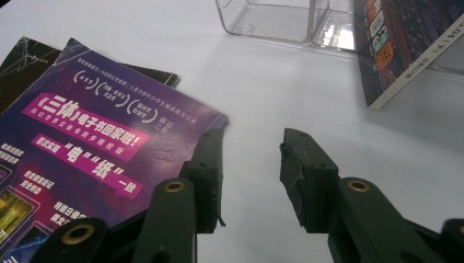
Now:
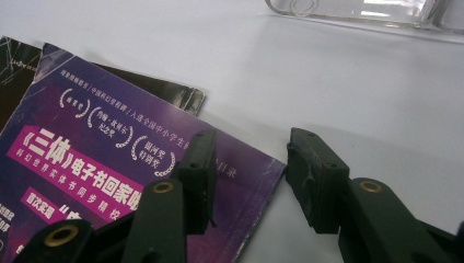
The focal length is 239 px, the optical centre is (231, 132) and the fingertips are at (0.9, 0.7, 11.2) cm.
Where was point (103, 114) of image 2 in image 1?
[108, 87]
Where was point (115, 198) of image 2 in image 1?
[111, 136]
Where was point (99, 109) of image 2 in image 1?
[105, 83]
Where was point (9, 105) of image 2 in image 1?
[23, 82]
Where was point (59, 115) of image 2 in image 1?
[72, 87]
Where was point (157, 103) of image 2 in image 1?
[148, 81]
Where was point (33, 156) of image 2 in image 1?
[45, 113]
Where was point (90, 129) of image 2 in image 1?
[96, 96]
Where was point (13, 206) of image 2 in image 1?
[23, 147]
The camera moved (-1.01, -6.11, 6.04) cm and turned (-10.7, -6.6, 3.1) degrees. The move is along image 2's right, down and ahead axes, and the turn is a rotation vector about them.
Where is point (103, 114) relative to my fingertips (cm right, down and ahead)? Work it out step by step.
Same point in image 1: (108, 87)
Lens distortion: small
Without the rotation = (108, 87) rotated by (10.7, 6.6, -3.1) degrees = (132, 48)
Shift in y = 48 - 114 = -66 px
Pixels from centre = 48 - 132 = -84 px
Depth = (focal length * move down - pixels from centre * move ahead) / shift = (239 * (-6.11) - (-84) * 6.04) / (-66) = (-1460.29 - (-507.36)) / (-66) = -952.93 / (-66) = 14.4 cm
Right of the camera = (x - centre x) * depth / focal length = (103 - 231) * 14.4 / 239 = -7.7 cm
Down from the camera = (y - centre y) * depth / focal length = (114 - 132) * 14.4 / 239 = -1.1 cm
From the fingertips = (right, down, depth) - fingertips = (-7.7, -1.1, 14.4) - (0.9, 0.7, 11.2) = (-8.6, -1.8, 3.2) cm
Is that point where the fingertips would close? no
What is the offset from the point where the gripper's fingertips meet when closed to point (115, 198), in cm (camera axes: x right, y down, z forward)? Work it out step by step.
Same point in image 1: (111, 136)
Lens distortion: small
Without the rotation = (111, 136) rotated by (10.7, 6.6, -3.1) degrees = (142, 97)
Shift in y = 97 - 198 = -101 px
Pixels from centre = 97 - 132 = -35 px
Depth = (focal length * move down - pixels from centre * move ahead) / shift = (239 * (-6.11) - (-35) * 6.04) / (-101) = (-1460.29 - (-211.4)) / (-101) = -1248.89 / (-101) = 12.4 cm
Right of the camera = (x - centre x) * depth / focal length = (115 - 231) * 12.4 / 239 = -6.0 cm
Down from the camera = (y - centre y) * depth / focal length = (198 - 132) * 12.4 / 239 = 3.4 cm
From the fingertips = (right, down, depth) - fingertips = (-6.0, 3.4, 12.4) - (0.9, 0.7, 11.2) = (-6.9, 2.7, 1.2) cm
Is that point where the fingertips would close? no
